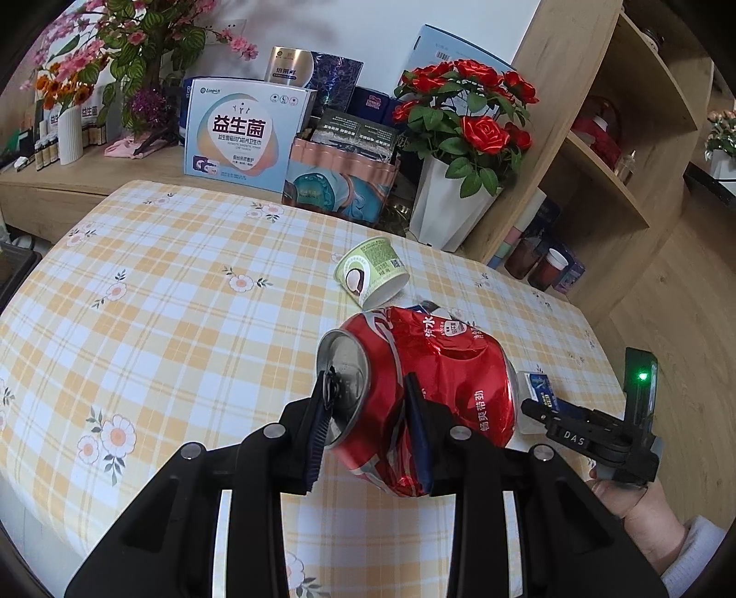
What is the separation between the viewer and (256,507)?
0.151 feet

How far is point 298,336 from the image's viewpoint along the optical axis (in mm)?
297

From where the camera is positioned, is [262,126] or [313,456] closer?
[313,456]

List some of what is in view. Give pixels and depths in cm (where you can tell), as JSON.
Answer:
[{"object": "crushed red aluminium drink can", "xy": [427, 391]}, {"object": "pale green paper cup", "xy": [373, 271], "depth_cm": 31.2}]

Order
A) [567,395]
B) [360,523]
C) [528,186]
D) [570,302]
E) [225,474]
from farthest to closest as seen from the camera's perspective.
[570,302], [528,186], [567,395], [360,523], [225,474]

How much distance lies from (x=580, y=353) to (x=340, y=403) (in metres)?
0.616

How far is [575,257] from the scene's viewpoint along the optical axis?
2.274 ft

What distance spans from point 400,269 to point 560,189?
0.814 meters

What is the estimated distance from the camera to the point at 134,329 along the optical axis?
8.80 inches

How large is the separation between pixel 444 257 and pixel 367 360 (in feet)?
1.530

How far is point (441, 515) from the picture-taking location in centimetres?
20.4

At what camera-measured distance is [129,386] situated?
0.186 meters

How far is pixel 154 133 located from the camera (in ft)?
1.761

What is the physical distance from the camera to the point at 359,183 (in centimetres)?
47.2

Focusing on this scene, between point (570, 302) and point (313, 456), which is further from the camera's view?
point (570, 302)

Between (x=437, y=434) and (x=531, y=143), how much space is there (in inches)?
23.15

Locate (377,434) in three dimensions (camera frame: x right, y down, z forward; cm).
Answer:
(0.4, 4.8, 9.9)

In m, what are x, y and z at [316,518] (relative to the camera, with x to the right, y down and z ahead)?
(-0.039, 0.170, 0.177)
